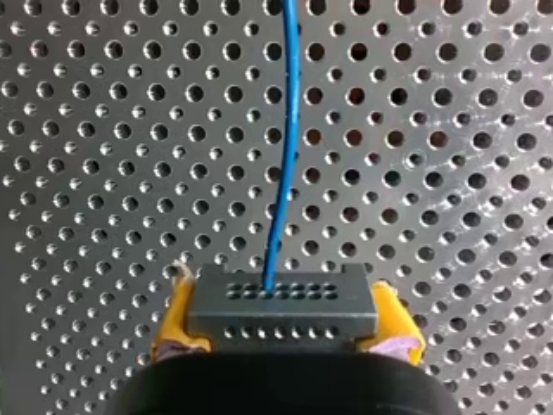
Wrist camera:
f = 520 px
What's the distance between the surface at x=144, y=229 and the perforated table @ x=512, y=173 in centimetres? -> about 19.4 cm
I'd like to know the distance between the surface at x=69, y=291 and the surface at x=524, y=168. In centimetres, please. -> about 25.9 cm
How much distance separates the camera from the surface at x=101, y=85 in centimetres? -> about 26.9 cm
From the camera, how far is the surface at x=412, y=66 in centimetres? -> about 24.6 cm
